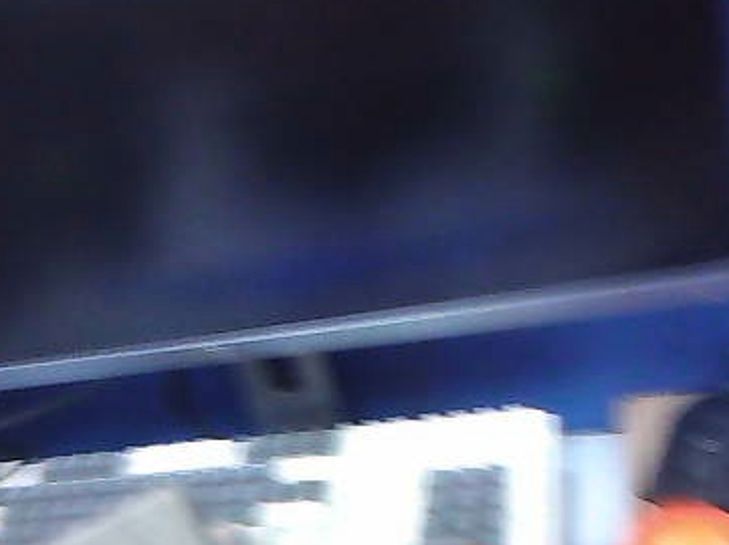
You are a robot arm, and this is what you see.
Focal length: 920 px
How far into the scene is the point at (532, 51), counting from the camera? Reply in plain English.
That's 43 centimetres.
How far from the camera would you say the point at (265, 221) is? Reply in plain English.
It's 49 centimetres away.
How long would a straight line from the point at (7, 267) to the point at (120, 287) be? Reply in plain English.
Best guess: 7 centimetres.
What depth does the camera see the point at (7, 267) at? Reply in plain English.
Approximately 53 centimetres.
